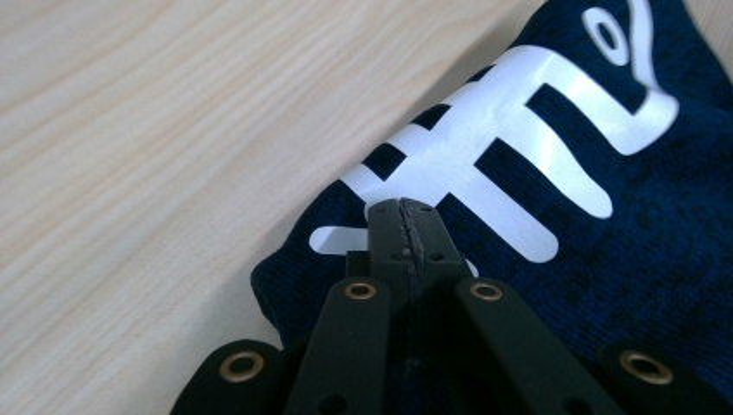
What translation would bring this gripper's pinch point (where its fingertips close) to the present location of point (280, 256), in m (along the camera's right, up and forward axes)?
(-0.036, -0.009, 0.002)

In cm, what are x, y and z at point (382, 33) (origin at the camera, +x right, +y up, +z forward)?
(0.9, 8.5, 18.4)

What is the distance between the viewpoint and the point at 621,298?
12.9 cm

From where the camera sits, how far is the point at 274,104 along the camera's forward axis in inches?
6.31

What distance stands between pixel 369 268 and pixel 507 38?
167 mm

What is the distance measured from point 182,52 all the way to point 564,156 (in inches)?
6.53

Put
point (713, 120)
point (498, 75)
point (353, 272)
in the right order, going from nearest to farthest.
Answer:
point (353, 272) < point (498, 75) < point (713, 120)

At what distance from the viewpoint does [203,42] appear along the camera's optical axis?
16.8cm

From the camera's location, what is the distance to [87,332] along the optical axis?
119mm

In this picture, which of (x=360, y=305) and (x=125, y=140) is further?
(x=125, y=140)

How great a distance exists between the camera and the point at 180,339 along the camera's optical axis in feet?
0.399

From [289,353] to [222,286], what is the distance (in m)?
0.078

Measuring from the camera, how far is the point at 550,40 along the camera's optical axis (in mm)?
154

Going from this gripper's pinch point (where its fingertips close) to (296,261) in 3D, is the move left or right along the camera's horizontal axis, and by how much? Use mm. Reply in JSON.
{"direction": "left", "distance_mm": 31}

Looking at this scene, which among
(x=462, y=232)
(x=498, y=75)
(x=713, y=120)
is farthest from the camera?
(x=713, y=120)

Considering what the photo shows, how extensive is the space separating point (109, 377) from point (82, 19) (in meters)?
0.152

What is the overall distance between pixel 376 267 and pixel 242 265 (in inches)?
2.71

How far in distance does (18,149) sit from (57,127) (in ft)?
0.049

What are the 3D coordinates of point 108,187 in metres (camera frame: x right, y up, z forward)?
(-0.095, 0.007, 0.138)

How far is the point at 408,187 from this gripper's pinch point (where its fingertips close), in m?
0.023

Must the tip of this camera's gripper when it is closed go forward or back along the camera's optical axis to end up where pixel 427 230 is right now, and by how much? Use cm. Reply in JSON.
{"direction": "back", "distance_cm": 2.0}

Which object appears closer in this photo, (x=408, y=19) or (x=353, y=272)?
(x=353, y=272)

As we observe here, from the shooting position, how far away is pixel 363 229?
12.1cm

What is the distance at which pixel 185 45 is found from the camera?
6.54 inches

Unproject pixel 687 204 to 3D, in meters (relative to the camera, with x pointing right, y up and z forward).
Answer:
(0.138, 0.001, 0.159)

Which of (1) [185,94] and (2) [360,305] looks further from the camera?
(1) [185,94]

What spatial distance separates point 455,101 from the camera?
14.7 cm
